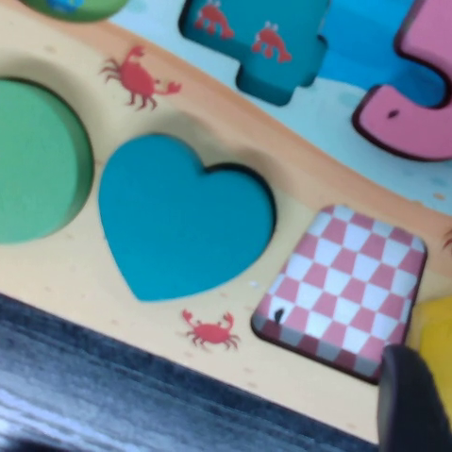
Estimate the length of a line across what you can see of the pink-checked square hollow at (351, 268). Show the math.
Actual size ~ 2.8 cm
Edge pixels: (315, 359), (372, 218)
Size in pixels = sqrt((372 - 315)**2 + (359 - 218)**2) = 152 px
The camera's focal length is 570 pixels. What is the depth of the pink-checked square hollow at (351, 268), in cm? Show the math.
Depth = focal length * actual size / size in pixels = 570 * 2.8 / 152 = 10.5 cm
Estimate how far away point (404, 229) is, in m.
0.096
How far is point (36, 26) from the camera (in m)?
0.094
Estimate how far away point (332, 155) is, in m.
0.094
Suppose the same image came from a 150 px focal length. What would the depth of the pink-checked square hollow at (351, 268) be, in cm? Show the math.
Depth = focal length * actual size / size in pixels = 150 * 2.8 / 152 = 2.8 cm
